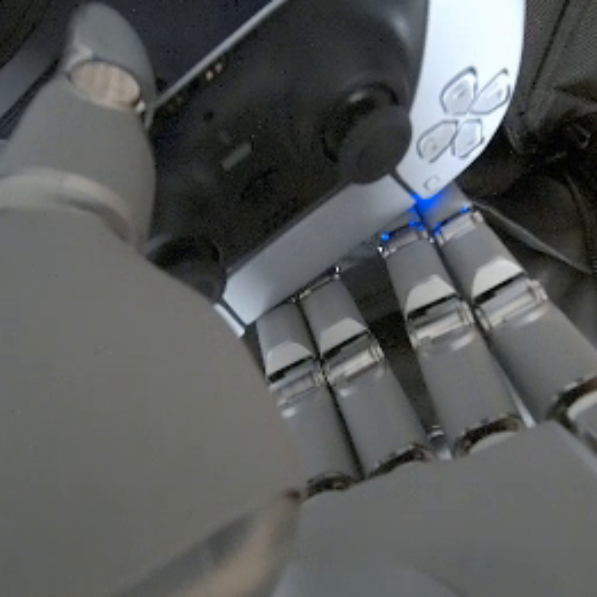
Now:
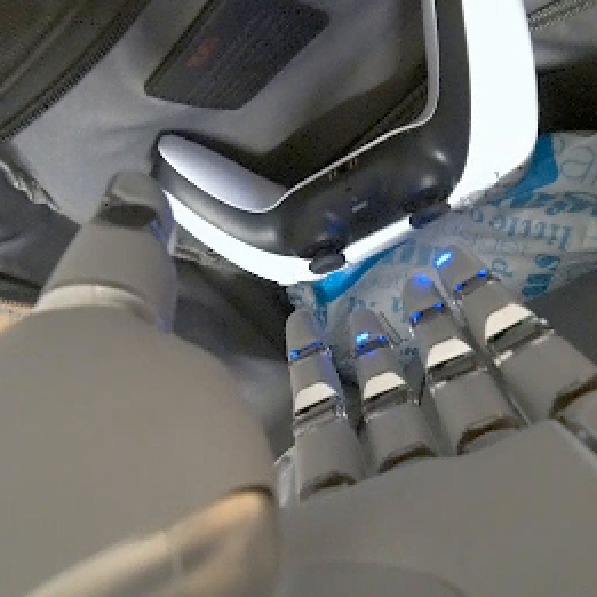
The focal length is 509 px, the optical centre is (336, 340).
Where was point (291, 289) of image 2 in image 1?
hidden
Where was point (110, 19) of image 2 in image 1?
out of view
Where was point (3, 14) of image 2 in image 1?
out of view
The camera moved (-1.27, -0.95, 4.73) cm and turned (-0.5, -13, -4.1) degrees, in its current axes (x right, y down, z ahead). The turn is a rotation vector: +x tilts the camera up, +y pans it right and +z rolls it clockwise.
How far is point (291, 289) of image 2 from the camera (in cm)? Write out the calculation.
In image 1: hidden, so can't triangulate
Depth by eye: about 33.6 cm
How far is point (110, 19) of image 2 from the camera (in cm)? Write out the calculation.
In image 1: out of view, so can't triangulate
Depth by eye: about 13.1 cm
